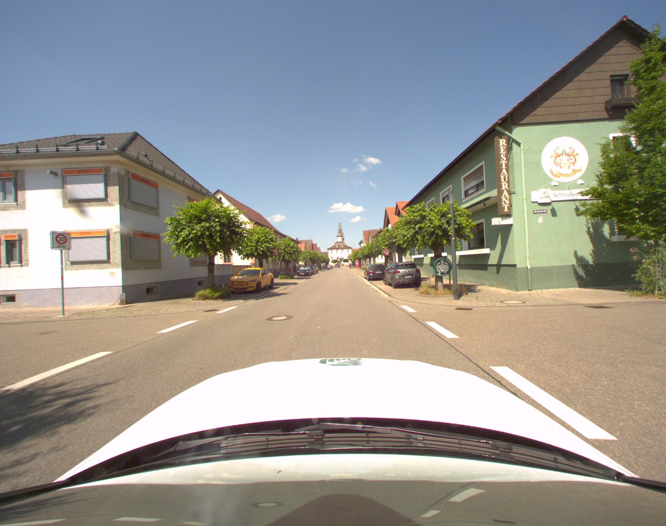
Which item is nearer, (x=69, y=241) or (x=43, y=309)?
(x=69, y=241)

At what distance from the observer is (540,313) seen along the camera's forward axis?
7141 mm

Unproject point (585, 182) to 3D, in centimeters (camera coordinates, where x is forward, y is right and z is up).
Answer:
(1120, 1114, 349)

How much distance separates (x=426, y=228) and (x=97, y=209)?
15.2m

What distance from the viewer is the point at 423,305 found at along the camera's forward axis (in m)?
9.75

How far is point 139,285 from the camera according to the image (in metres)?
13.2

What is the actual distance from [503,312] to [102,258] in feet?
53.7

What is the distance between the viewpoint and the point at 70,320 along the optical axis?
369 inches

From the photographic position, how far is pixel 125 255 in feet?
40.4

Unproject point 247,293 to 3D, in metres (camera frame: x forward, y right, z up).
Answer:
(16.47, -5.39, -1.92)

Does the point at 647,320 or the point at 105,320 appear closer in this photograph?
the point at 647,320

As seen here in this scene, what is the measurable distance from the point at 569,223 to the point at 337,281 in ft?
53.5

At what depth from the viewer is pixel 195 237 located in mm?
12165

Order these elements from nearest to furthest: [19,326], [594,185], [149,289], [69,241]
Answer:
[19,326], [69,241], [594,185], [149,289]

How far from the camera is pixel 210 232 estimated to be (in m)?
12.0

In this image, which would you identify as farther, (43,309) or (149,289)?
(149,289)

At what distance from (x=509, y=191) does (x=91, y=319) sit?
1720 centimetres

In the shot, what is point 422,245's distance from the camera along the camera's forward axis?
11.9m

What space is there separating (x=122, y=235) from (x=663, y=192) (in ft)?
68.3

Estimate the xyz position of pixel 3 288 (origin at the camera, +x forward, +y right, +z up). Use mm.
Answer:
(12351, -15359, -1178)

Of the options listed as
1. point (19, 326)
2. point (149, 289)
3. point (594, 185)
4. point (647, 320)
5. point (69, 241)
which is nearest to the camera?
point (647, 320)

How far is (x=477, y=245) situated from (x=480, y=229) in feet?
5.77

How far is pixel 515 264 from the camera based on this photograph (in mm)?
11482
